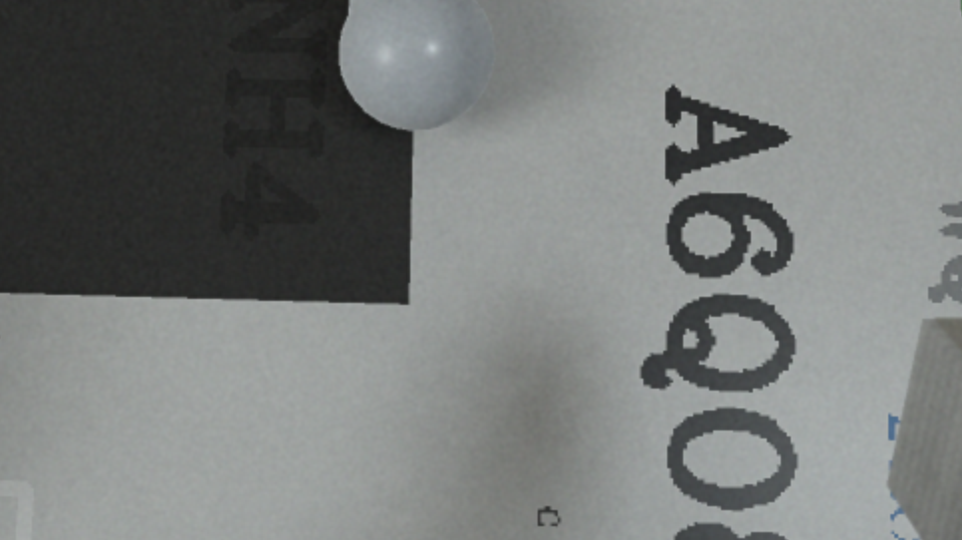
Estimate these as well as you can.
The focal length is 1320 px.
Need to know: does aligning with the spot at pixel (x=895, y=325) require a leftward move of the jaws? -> No.
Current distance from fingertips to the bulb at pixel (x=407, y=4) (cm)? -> 6.8 cm.
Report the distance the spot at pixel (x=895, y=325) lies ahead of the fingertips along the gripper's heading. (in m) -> 0.057 m.
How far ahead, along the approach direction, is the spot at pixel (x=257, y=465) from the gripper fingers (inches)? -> 2.0 in.
